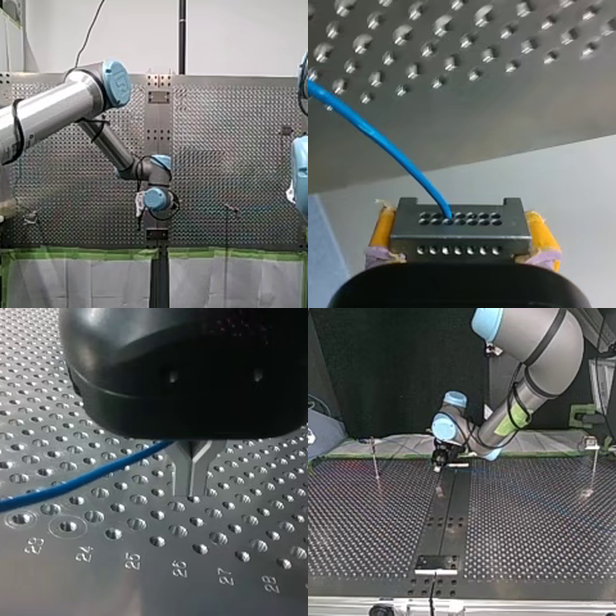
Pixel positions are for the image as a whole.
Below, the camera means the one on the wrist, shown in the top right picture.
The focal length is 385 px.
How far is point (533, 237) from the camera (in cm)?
11.7
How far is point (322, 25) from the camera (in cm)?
17.9
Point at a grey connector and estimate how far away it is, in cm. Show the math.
Pixel: (458, 243)
Edge pixels: (391, 230), (528, 230)
Apparent size = 528 − 391 = 137 px
Physical size ≈ 4.0 cm
Distance = focal length × physical size ÷ apparent size = 385 × 4.0 ÷ 137 = 11.2 cm
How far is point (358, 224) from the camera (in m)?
0.46
